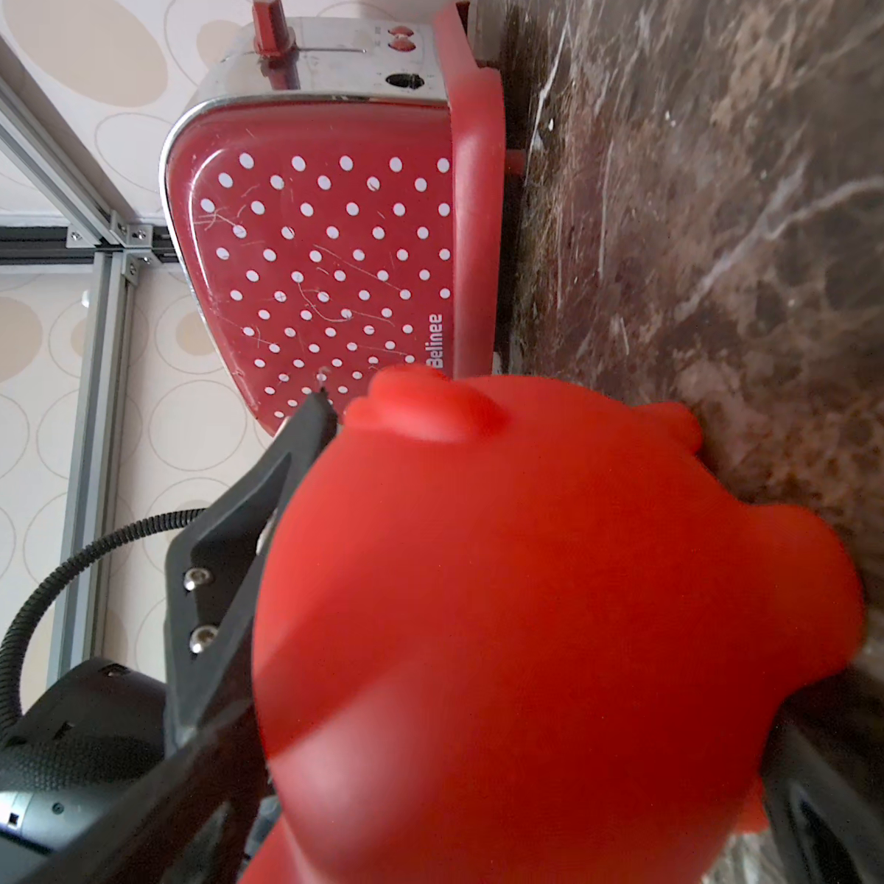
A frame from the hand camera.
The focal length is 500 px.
Q1. The red piggy bank located at (452, 661) is the target. How far do I shift sideways and vertically to align in m?
A1. 0.009 to the left; 0.027 up

